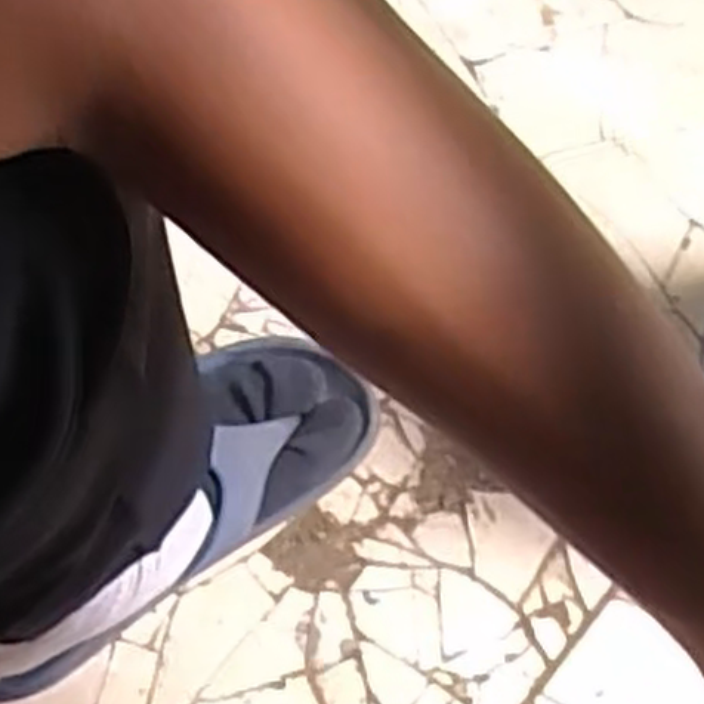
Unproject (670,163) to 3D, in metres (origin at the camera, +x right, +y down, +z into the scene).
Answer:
(0.204, -0.120, 0.690)

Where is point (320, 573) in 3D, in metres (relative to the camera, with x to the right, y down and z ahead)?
(-0.017, 0.119, 0.628)

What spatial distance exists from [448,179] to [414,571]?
44.7 centimetres

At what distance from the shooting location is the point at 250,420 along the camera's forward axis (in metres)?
0.598

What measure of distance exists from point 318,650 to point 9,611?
0.793 ft

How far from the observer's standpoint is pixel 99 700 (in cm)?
60.7

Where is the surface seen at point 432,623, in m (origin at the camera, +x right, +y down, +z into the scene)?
(0.044, 0.144, 0.619)

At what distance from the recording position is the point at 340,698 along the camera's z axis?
0.609 m

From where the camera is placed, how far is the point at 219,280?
64.7cm

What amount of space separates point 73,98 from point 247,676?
49.2 cm

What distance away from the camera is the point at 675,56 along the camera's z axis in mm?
708

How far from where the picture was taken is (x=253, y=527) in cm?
60.4

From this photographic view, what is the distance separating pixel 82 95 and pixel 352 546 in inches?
19.33

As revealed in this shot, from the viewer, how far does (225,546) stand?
598 mm

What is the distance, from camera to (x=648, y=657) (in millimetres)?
614

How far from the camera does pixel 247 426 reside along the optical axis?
594 mm

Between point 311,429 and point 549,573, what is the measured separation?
0.154 m
